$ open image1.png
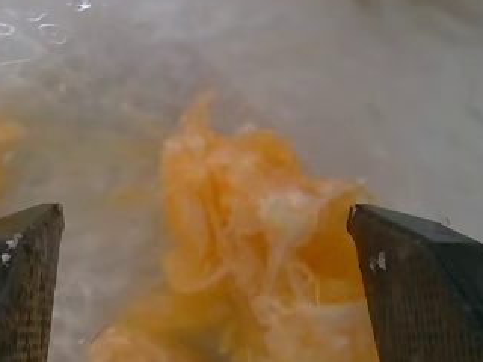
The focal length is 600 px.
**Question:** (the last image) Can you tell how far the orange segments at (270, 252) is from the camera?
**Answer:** 103 mm

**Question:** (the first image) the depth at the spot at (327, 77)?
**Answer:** 141 mm

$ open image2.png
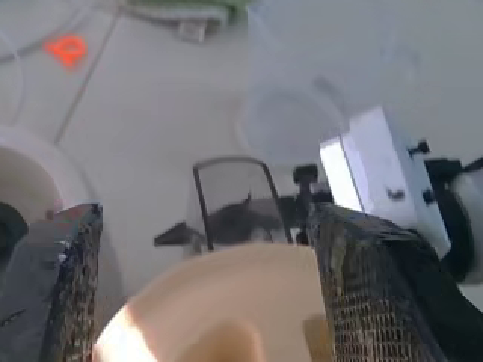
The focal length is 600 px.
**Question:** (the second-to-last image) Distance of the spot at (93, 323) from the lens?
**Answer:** 120 mm

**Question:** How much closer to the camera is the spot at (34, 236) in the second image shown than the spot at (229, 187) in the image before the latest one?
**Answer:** 28 mm

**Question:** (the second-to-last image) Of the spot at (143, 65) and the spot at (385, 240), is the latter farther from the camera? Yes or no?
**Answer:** no

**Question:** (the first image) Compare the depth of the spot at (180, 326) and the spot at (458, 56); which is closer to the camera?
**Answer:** the spot at (180, 326)

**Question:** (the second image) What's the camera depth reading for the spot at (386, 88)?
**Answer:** 560 mm

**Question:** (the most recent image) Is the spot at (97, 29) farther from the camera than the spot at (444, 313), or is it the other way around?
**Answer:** the spot at (97, 29)

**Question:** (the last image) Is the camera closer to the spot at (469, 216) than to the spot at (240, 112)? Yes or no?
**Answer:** yes

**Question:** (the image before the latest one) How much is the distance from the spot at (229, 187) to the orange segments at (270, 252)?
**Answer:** 14 mm

